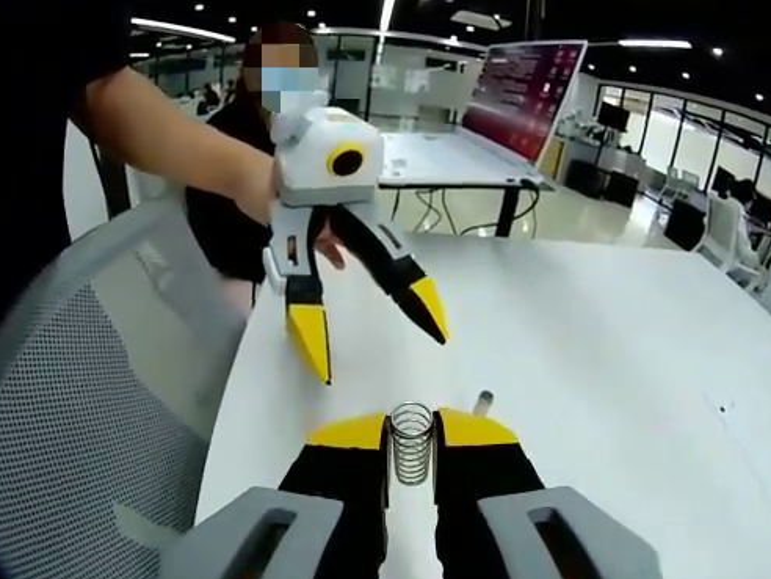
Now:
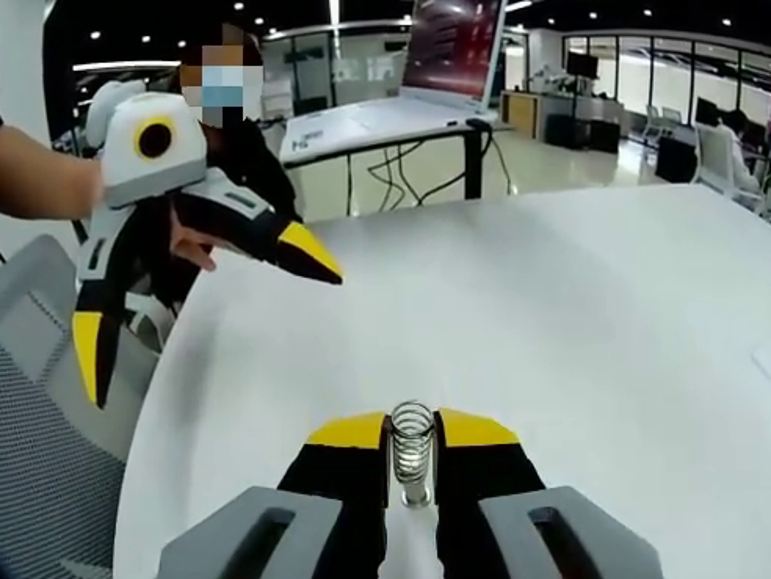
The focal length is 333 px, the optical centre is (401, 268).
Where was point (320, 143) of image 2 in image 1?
[409, 174]
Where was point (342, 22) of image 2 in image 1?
[390, 31]
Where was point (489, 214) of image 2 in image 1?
[518, 252]
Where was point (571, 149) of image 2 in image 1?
[587, 196]
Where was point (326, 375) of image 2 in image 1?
[403, 352]
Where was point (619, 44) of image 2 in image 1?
[653, 101]
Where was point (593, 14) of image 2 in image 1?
[632, 68]
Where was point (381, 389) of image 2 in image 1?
[443, 366]
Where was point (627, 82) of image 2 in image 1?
[653, 139]
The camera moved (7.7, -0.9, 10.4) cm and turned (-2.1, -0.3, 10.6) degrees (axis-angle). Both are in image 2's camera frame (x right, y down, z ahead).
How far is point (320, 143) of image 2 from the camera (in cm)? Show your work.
In image 1: (409, 174)
Lens distortion: too large to triangulate
Depth by eye: about 34.2 cm
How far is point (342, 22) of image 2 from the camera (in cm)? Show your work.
In image 1: (390, 31)
Lens distortion: too large to triangulate
Depth by eye: about 452.9 cm
